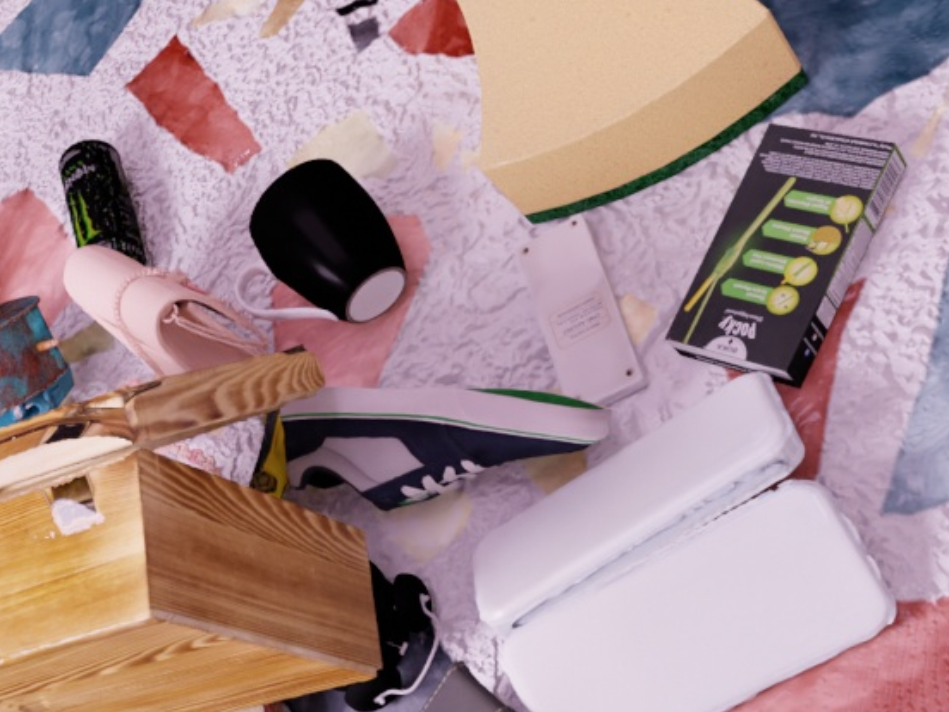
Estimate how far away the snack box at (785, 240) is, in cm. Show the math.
Opposite edges: (842, 133), (730, 368)
Real span: about 15.2 cm
Span in the image = sqrt((842 - 730)^2 + (368 - 133)^2) = 260 px
Focal length: about 1580 px
Distance = focal length * real span / span in the image = 1580 * 15.2 / 260 = 92.4 cm
